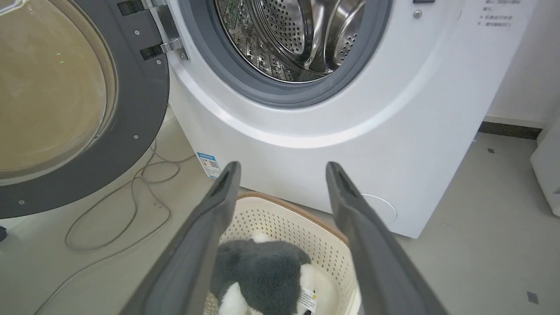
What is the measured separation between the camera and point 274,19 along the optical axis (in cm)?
65.0

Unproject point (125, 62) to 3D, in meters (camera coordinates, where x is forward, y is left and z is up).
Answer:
(0.360, 0.264, 0.159)

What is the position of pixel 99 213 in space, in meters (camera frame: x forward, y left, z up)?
(0.705, 0.610, -0.199)

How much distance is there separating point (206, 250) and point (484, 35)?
31.6 centimetres

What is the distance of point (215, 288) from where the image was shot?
1.280 ft

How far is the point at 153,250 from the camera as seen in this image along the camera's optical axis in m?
0.574

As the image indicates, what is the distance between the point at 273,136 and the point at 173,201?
454 mm

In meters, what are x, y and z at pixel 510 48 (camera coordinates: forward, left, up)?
(0.209, -0.238, 0.110)

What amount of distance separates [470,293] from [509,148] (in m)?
0.528

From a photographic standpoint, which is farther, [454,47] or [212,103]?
[212,103]

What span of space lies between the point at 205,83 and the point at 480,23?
44.3 cm

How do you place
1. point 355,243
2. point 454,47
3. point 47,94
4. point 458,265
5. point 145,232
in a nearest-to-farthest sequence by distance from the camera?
point 355,243
point 454,47
point 47,94
point 458,265
point 145,232

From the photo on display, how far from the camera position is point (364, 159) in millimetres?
385

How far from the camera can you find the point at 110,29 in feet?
1.085

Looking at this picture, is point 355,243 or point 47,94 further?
point 47,94

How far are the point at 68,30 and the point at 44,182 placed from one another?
0.260 m

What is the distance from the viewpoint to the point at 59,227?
2.240 ft

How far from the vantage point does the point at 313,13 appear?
61.5 cm

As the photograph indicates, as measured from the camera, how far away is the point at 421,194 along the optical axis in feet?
1.247

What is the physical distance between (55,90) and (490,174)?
39.63 inches

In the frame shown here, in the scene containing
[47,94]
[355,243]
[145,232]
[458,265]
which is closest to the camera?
[355,243]

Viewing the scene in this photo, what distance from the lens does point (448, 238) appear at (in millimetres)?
488

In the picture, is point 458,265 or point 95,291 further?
point 95,291
